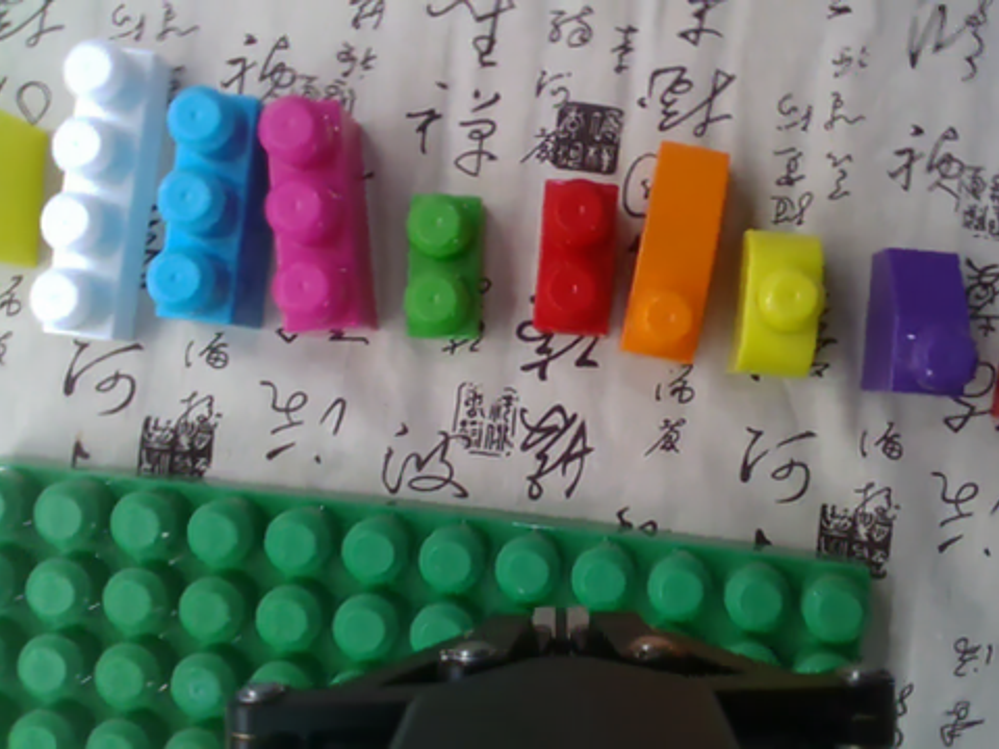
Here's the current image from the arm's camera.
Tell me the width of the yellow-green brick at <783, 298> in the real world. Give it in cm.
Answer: That'd be about 3.3 cm.
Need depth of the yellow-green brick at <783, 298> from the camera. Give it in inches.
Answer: I'd estimate 14.4 in.
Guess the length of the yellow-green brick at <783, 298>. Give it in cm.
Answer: Around 6.0 cm, longest side.
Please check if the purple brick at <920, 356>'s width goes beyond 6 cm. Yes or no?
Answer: No
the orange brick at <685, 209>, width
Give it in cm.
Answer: About 3.0 cm.
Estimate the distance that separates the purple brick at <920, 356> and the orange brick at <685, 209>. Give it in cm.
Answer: approx 11.1 cm
